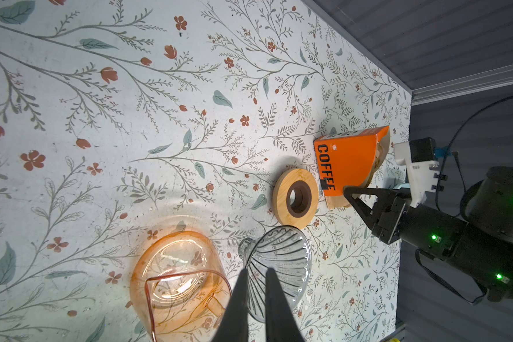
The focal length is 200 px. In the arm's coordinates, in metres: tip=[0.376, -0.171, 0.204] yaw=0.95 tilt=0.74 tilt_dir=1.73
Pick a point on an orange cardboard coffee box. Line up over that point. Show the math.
Orange cardboard coffee box: at (351, 153)
Where the gripper would land: (175, 214)
Offset right in the image ≈ 0.266 m
Offset up in the image ≈ 0.081 m
Image right, in the arm's axes = (cos(yaw), sin(yaw)) = (cos(0.95), sin(0.95)) = (0.582, 0.813)
Image up, in the arm's axes = (-sin(yaw), cos(yaw)) = (-0.813, 0.582)
Move = offset right × image right + offset up × image up = 0.266 × (0.582, 0.813) + 0.081 × (-0.813, 0.582) = (0.089, 0.263) m
Goal = tip + move = (0.376, -0.171) + (0.089, 0.263) = (0.465, 0.092) m
Length of the move = √(0.089² + 0.263²) = 0.278 m
Already lined up (within 0.02 m)? 0.278 ≥ 0.02, so no
